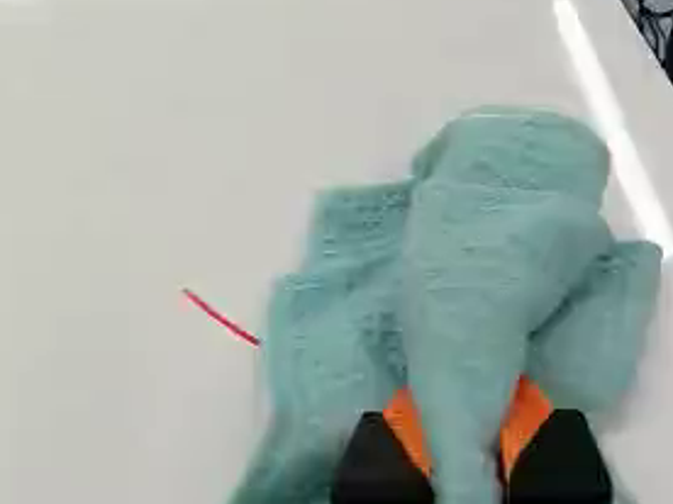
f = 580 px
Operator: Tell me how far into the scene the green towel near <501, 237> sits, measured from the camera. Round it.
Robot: 19 centimeters
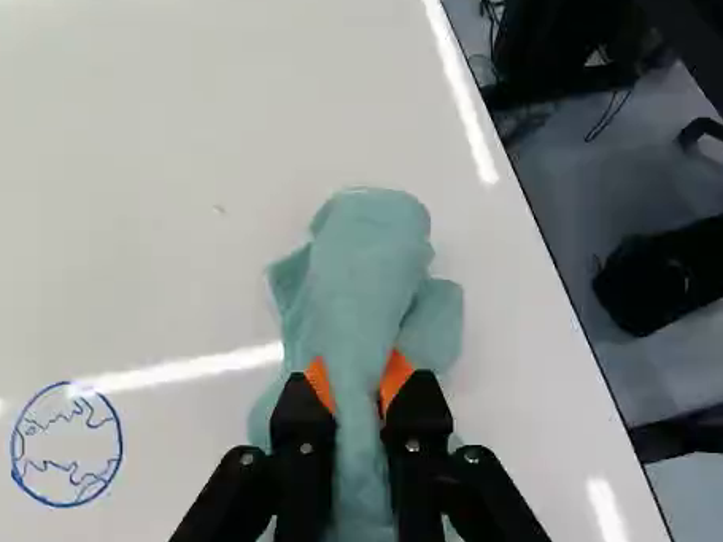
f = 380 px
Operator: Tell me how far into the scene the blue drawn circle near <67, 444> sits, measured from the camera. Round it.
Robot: 25 centimeters
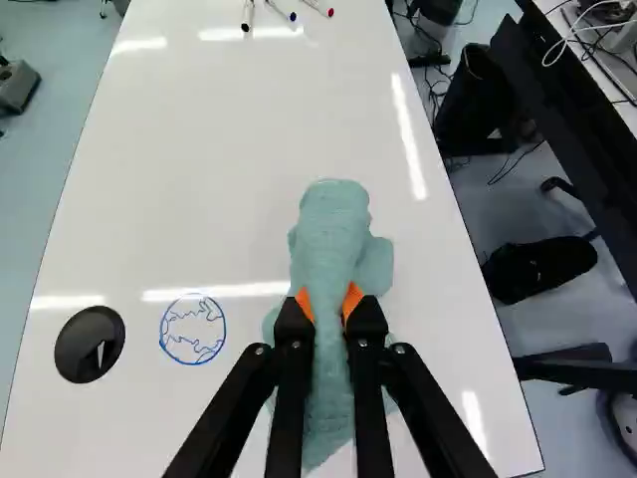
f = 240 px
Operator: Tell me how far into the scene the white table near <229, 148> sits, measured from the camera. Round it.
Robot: 39 centimeters
